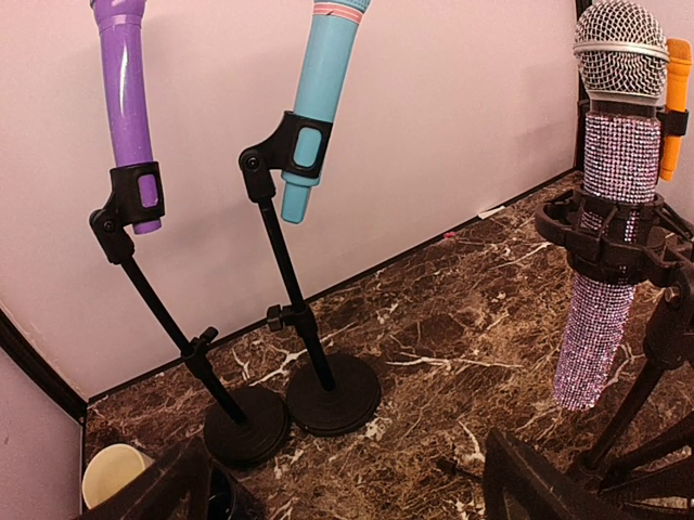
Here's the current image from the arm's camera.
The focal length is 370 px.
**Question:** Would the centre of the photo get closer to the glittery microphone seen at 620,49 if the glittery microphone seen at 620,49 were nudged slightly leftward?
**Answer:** yes

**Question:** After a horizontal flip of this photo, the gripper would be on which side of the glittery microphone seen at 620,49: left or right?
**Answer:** right

